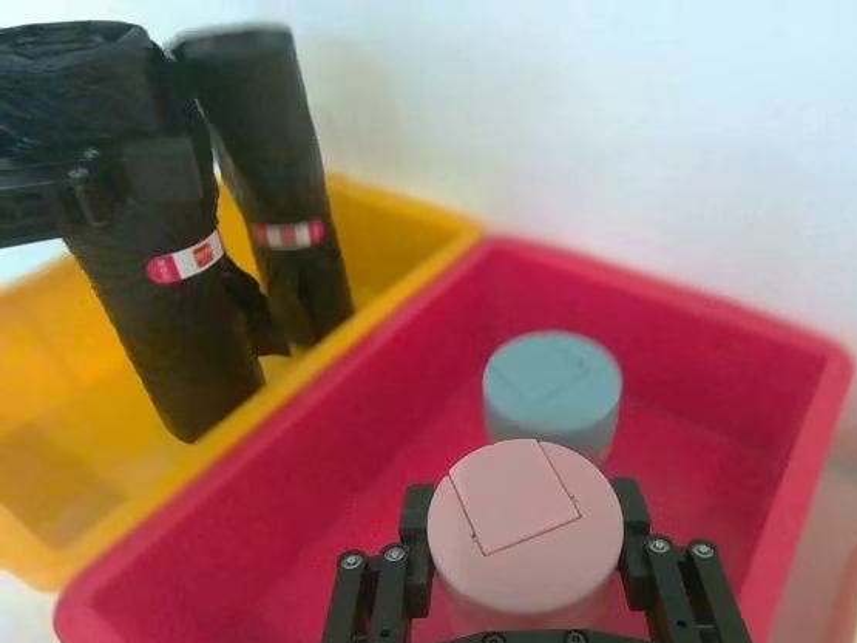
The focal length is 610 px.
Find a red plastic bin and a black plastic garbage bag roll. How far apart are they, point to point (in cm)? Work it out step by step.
Red plastic bin: pixel (190, 629), depth ≈ 21.0 cm
Black plastic garbage bag roll: pixel (90, 88), depth ≈ 18.5 cm
Difference across the image ≈ 17.8 cm
Depth difference = 21.0 − 18.5 = 2.5 cm
Total distance = √(difference across the image² + depth difference²) = √(17.8² + 2.5²) = 18.0 cm
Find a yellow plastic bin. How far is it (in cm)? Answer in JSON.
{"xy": [90, 462], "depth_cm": 28.8}
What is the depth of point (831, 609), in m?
0.228
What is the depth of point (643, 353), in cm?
28.0
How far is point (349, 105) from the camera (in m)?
0.313
